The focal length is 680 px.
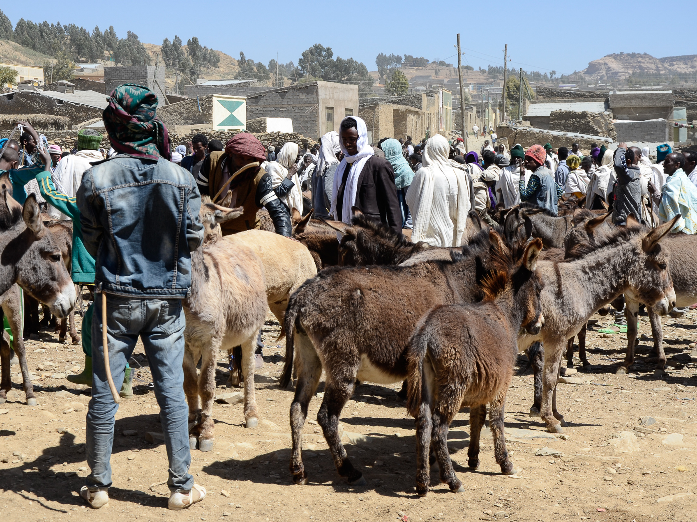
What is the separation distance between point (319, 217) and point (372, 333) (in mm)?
4010

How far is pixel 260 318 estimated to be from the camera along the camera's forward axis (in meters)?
5.42

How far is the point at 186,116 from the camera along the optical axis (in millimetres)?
34488

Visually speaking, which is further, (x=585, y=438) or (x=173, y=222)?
(x=585, y=438)

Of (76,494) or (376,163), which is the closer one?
(76,494)

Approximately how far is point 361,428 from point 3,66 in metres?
71.1

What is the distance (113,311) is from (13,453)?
165cm

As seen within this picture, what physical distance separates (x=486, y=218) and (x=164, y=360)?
6.85m

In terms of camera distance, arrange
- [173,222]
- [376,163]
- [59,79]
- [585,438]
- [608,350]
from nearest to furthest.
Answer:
[173,222] < [585,438] < [376,163] < [608,350] < [59,79]

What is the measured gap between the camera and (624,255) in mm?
6105

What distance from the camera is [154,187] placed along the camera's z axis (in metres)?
3.57

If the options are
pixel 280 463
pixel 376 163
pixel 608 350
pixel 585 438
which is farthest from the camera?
pixel 608 350

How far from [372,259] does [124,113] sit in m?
2.69

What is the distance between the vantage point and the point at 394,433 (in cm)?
539

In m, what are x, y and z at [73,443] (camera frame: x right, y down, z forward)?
(-1.93, 1.28, 4.73)

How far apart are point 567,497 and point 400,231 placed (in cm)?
262

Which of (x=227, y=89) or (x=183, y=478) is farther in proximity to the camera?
(x=227, y=89)

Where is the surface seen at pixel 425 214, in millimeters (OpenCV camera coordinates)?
(758, -455, 6693)

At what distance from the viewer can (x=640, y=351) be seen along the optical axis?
28.4 feet

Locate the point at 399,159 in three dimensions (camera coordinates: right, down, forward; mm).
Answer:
(755, -1510, 10042)

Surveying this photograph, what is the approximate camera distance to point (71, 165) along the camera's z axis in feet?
25.0

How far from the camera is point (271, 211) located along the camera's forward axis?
6.56 metres

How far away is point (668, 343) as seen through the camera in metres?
9.12
